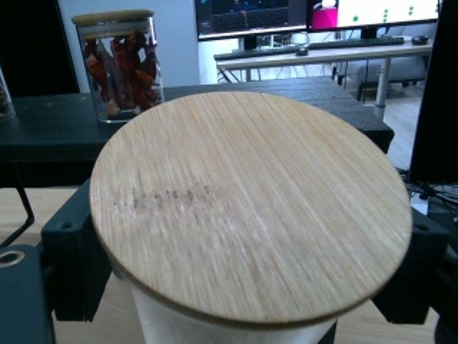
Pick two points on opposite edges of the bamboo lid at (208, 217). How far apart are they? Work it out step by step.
Actual size ≈ 7.0 cm
Edges: (92, 217), (411, 217)
Apparent size = 411 − 92 = 319 px
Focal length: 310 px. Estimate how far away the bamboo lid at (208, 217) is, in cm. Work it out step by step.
Distance from the camera = focal length × actual size ÷ apparent size = 310 × 7.0 ÷ 319 = 6.8 cm
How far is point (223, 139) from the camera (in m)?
0.089
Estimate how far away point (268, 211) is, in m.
0.069
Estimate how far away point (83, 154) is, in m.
0.189
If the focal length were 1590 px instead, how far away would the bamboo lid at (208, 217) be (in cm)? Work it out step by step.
Distance from the camera = focal length × actual size ÷ apparent size = 1590 × 7.0 ÷ 319 = 34.9 cm
